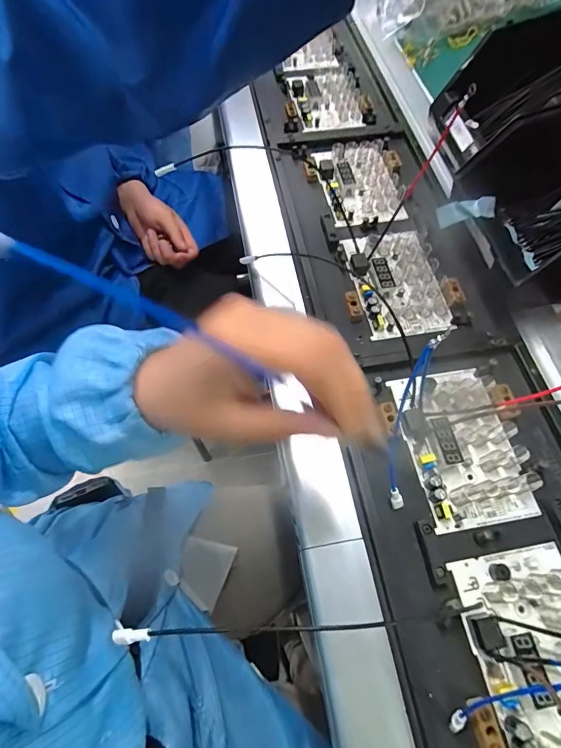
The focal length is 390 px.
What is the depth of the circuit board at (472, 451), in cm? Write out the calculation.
Edges: (443, 372), (496, 524)
Physical span ≈ 13.7 cm
Span in the image = √((496 - 443)² + (524 - 372)²) = 161 px
Distance from the camera = focal length × physical span / span in the image = 390 × 13.7 / 161 = 33.2 cm
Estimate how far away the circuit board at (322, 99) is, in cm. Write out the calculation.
Edges: (289, 96), (362, 96)
Physical span ≈ 10.5 cm
Span in the image = 362 - 289 = 73 px
Distance from the camera = focal length × physical span / span in the image = 390 × 10.5 / 73 = 56.1 cm
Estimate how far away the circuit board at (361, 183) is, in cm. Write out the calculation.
Edges: (348, 142), (377, 223)
Physical span ≈ 10.6 cm
Span in the image = √((377 - 348)² + (223 - 142)²) = 86 px
Distance from the camera = focal length × physical span / span in the image = 390 × 10.6 / 86 = 48.1 cm
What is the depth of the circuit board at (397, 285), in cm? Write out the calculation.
Edges: (386, 235), (416, 335)
Physical span ≈ 11.2 cm
Span in the image = √((416 - 386)² + (335 - 235)²) = 104 px
Distance from the camera = focal length × physical span / span in the image = 390 × 11.2 / 104 = 42.0 cm
